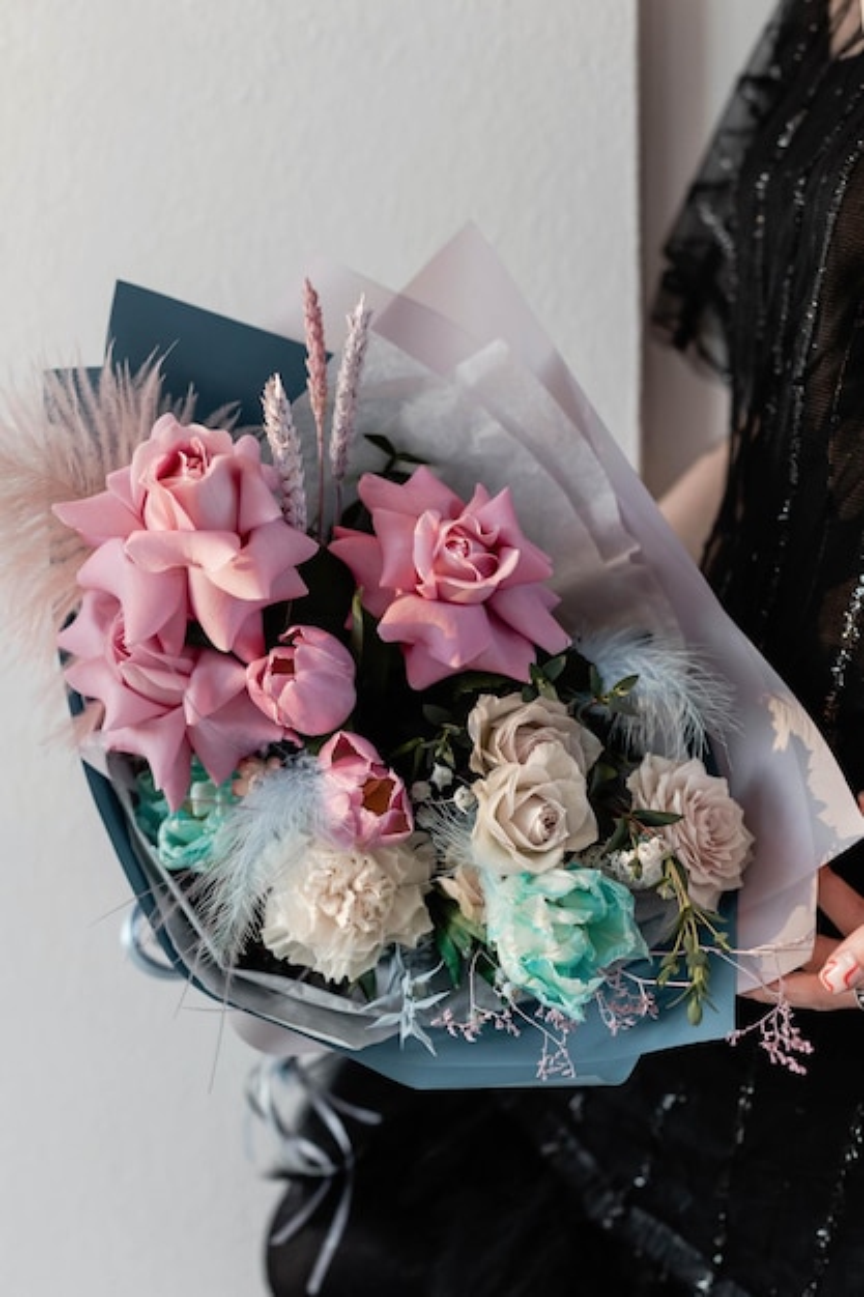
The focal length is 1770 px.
**Could a parallel gripper set to 10 centimetres close around the mint green carnation at x=560, y=933? Return a boolean.**
true

**Need depth of the mint green carnation at x=560, y=933 from the camera. Use cm. Just the number.**
78.9

**depth of the pink rose at x=202, y=527
Use cm. Just the number.**
77.3

**is the pink rose at x=202, y=527 thinner than 5 centimetres across
Return a boolean.**
false

